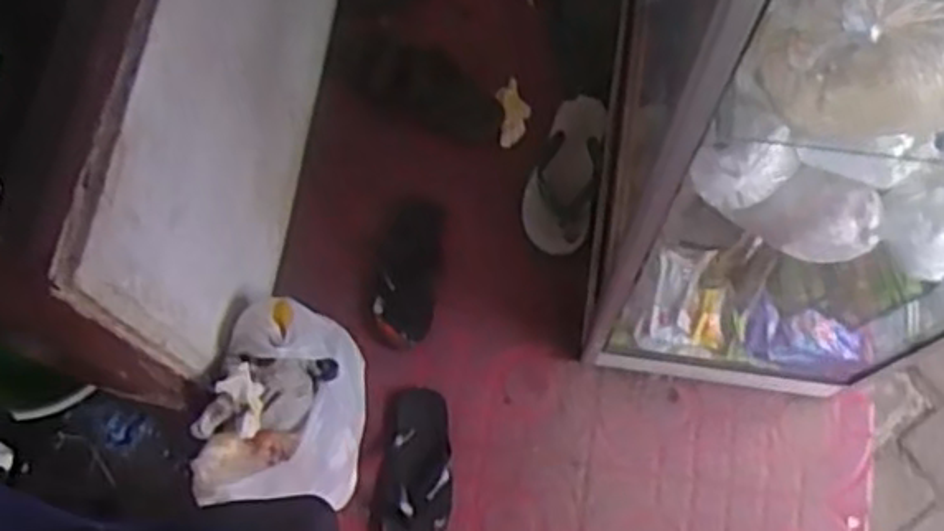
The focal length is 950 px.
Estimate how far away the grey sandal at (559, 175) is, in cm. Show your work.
Edges: (578, 95), (552, 255)
Real size ≈ 25.2 cm
Size in the image = √((578 - 552)² + (255 - 95)²) = 162 px
Distance from the camera = focal length · real size / size in the image = 950 · 25.2 / 162 = 147.8 cm
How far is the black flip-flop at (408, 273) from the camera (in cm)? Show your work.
Edges: (414, 198), (400, 347)
Real size ≈ 22.9 cm
Size in the image = √((414 - 400)² + (347 - 198)²) = 150 px
Distance from the camera = focal length · real size / size in the image = 950 · 22.9 / 150 = 145.0 cm
